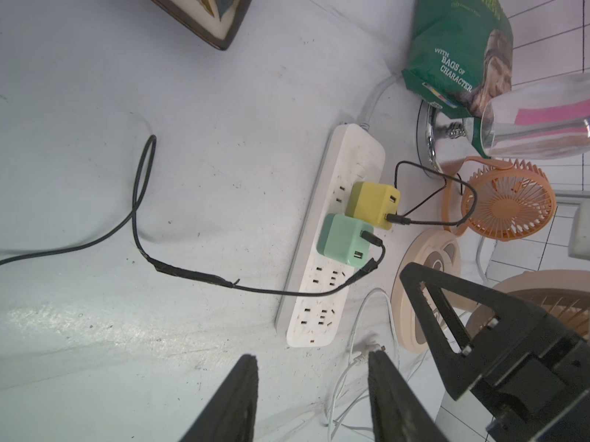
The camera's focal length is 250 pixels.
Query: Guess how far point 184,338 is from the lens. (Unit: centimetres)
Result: Approximately 22.2 centimetres.
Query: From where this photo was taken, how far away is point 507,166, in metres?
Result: The depth is 0.388 metres.
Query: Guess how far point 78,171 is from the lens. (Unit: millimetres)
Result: Its depth is about 162 millimetres.
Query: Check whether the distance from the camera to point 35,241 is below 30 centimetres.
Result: Yes
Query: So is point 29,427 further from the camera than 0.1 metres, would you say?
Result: Yes
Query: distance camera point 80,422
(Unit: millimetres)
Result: About 186 millimetres.
